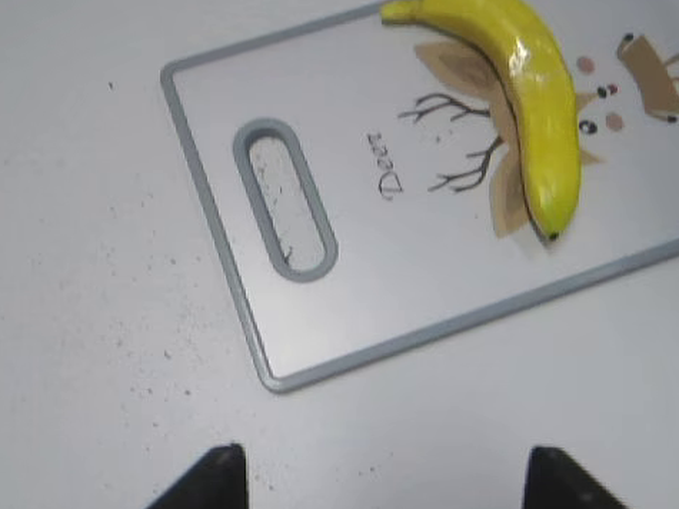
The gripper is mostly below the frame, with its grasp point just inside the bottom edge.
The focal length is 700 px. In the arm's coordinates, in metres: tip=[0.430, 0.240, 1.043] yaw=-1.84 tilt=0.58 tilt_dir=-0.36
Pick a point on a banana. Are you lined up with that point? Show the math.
Banana: pixel (492, 19)
Where the gripper would land: (349, 477)
Gap right in the image ≈ 0.072 m
Gap up in the image ≈ 0.249 m
Image right, in the arm's axes = (cos(yaw), sin(yaw)) = (cos(-1.84), sin(-1.84)) = (-0.266, -0.964)
Image up, in the arm's axes = (-sin(yaw), cos(yaw)) = (0.964, -0.266)
Move = gap right × image right + gap up × image up = 0.072 × (-0.266, -0.964) + 0.249 × (0.964, -0.266) = (0.221, -0.136) m
Goal = tip + move = (0.430, 0.240) + (0.221, -0.136) = (0.651, 0.104) m
Length of the move = √(0.221² + (-0.136)²) = 0.259 m
Lined up (within 0.02 m)? 0.259 ≥ 0.02, so no
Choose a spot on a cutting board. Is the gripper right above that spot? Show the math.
Cutting board: pixel (352, 162)
Where the gripper would land: (349, 477)
Gap right in the image ≈ -0.002 m
Gap up in the image ≈ 0.178 m
Image right, in the arm's axes = (cos(yaw), sin(yaw)) = (cos(-1.84), sin(-1.84)) = (-0.266, -0.964)
Image up, in the arm's axes = (-sin(yaw), cos(yaw)) = (0.964, -0.266)
Move = gap right × image right + gap up × image up = -0.002 × (-0.266, -0.964) + 0.178 × (0.964, -0.266) = (0.172, -0.045) m
Goal = tip + move = (0.430, 0.240) + (0.172, -0.045) = (0.602, 0.195) m
Length of the move = √(0.172² + (-0.045)²) = 0.178 m
Lined up (within 0.02 m)? 0.178 ≥ 0.02, so no
